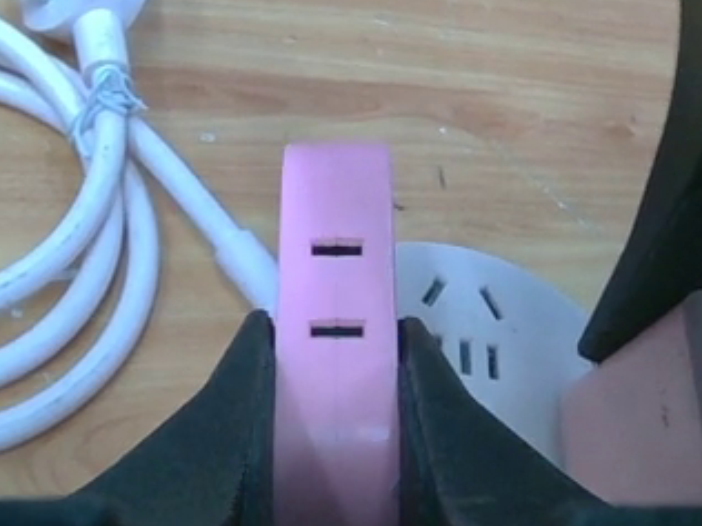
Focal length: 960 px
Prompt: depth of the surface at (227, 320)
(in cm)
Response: About 21.9 cm

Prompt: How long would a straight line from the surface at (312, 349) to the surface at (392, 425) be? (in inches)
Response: About 0.6 in

